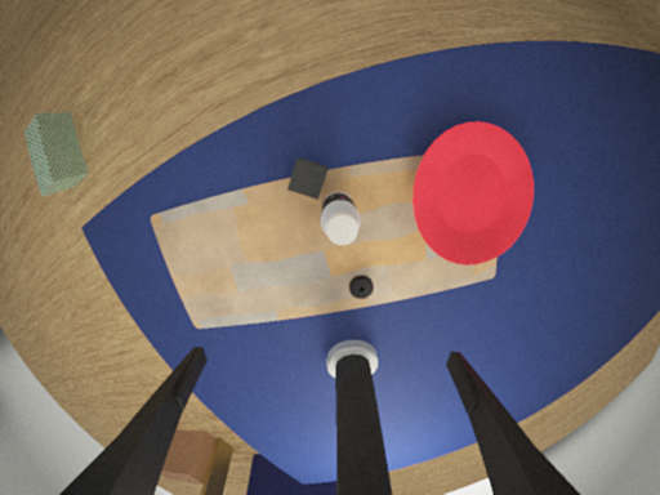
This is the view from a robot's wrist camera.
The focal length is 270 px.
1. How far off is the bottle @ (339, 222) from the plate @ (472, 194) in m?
0.223 metres
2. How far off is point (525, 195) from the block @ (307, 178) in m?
0.327 metres
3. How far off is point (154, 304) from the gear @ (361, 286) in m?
0.377 metres
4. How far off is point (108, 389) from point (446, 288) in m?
2.632 metres
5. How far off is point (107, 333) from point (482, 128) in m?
2.050 metres
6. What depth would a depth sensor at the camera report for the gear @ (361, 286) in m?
0.387 metres
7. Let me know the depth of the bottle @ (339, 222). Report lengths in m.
0.256 metres
